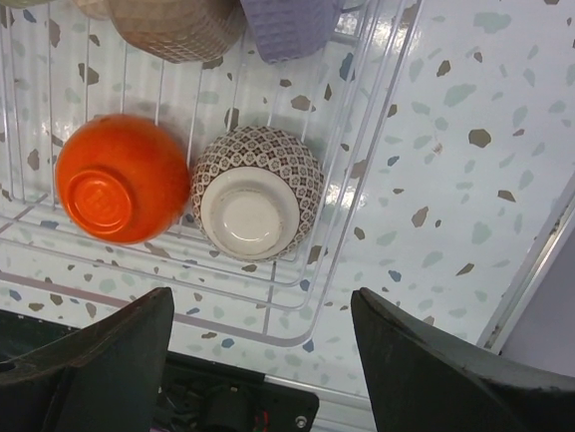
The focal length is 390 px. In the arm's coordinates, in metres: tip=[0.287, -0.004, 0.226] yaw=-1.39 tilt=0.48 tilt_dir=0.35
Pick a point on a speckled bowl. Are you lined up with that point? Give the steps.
Speckled bowl: pixel (257, 179)
Where the gripper would land: (279, 194)
Offset right in the image: about -0.016 m
Offset up in the image: about 0.011 m
Image right, in the arm's axes = (cos(yaw), sin(yaw)) = (cos(-1.39), sin(-1.39)) = (0.180, -0.984)
Image up, in the arm's axes = (-sin(yaw), cos(yaw)) = (0.984, 0.180)
Move = offset right * image right + offset up * image up = -0.016 * (0.180, -0.984) + 0.011 * (0.984, 0.180) = (0.008, 0.018) m
Target = tip + move = (0.287, -0.004) + (0.008, 0.018) = (0.295, 0.014) m
Distance to move = sqrt(0.008^2 + 0.018^2) = 0.01970 m
Lined up (within 0.02 m)? 0.01970 < 0.02, so yes
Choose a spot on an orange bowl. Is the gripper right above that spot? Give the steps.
Orange bowl: pixel (122, 175)
Where the gripper would land: (279, 194)
Offset right in the image: about -0.117 m
Offset up in the image: about 0.011 m
Image right, in the arm's axes = (cos(yaw), sin(yaw)) = (cos(-1.39), sin(-1.39)) = (0.180, -0.984)
Image up, in the arm's axes = (-sin(yaw), cos(yaw)) = (0.984, 0.180)
Move = offset right * image right + offset up * image up = -0.117 * (0.180, -0.984) + 0.011 * (0.984, 0.180) = (-0.010, 0.117) m
Target = tip + move = (0.287, -0.004) + (-0.010, 0.117) = (0.277, 0.113) m
Distance to move = sqrt((-0.010)^2 + 0.117^2) = 0.117 m
Lined up (within 0.02 m)? 0.117 >= 0.02, so no
